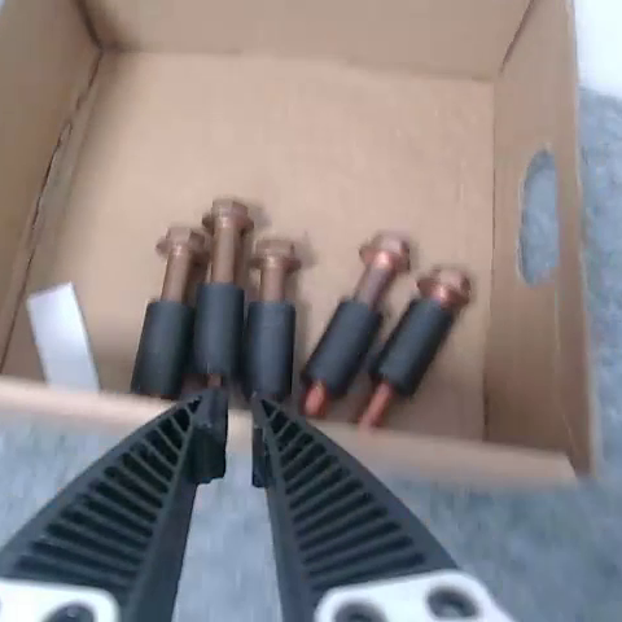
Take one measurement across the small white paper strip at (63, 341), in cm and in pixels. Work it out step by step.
Real size ≈ 1.9 cm
Opposite edges: (37, 349), (87, 335)
Apparent size = √((87 − 37)² + (349 − 335)²) = 52 px
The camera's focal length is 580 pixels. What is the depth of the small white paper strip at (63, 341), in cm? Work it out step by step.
Depth = focal length × real size / apparent size = 580 × 1.9 / 52 = 21.2 cm
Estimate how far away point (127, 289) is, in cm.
23.4
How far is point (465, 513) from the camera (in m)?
0.204
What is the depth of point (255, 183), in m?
0.250
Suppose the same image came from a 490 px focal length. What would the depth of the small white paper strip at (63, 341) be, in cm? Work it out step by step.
Depth = focal length × real size / apparent size = 490 × 1.9 / 52 = 17.9 cm
